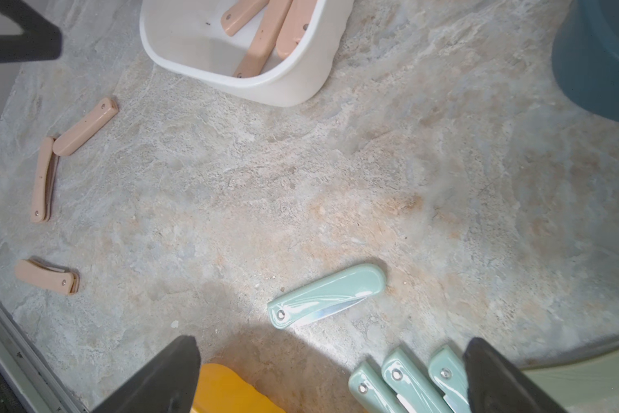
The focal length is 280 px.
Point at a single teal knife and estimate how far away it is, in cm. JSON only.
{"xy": [324, 296], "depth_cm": 21.4}
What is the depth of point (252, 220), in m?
0.254
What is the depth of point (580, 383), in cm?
16.5
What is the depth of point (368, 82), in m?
0.231
